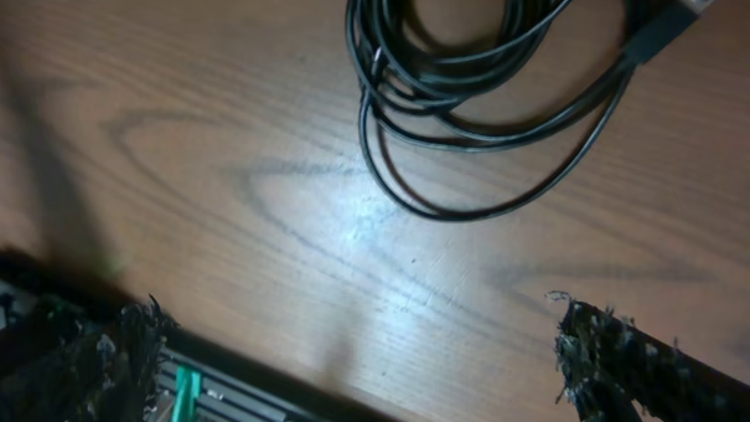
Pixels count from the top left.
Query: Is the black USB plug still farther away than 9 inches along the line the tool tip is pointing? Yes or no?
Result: No.
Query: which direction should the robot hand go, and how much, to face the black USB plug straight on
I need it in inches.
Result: 5.7 inches to the right / 2.8 inches up.
